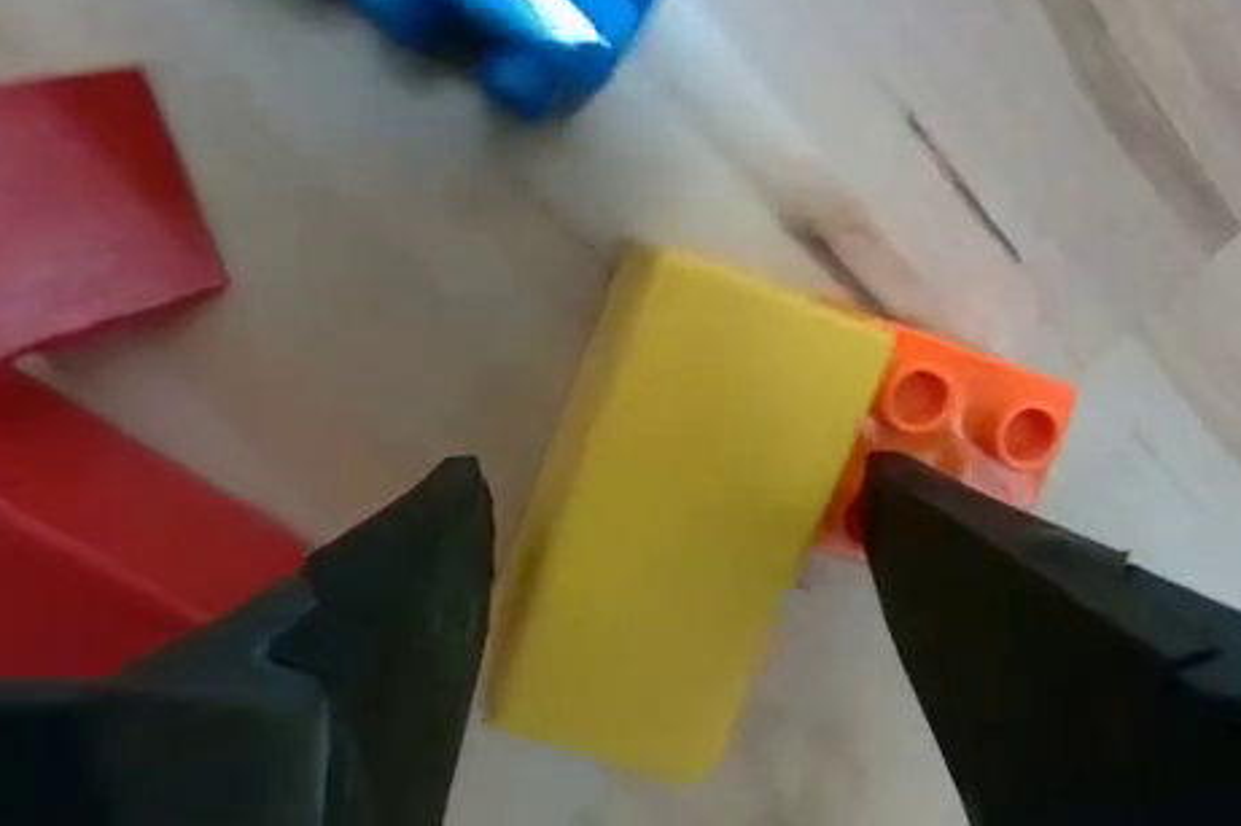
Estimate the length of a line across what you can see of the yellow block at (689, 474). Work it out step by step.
Actual size ≈ 5.9 cm
Edge pixels: (579, 751), (767, 281)
Size in pixels = sqrt((767 - 579)^2 + (751 - 281)^2) = 506 px
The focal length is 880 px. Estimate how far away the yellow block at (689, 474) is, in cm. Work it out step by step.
Depth = focal length * actual size / size in pixels = 880 * 5.9 / 506 = 10.3 cm
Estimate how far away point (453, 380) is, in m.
0.13
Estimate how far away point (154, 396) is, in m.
0.12
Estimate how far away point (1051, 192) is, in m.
0.13
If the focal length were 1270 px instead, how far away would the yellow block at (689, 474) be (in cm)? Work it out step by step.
Depth = focal length * actual size / size in pixels = 1270 * 5.9 / 506 = 14.8 cm
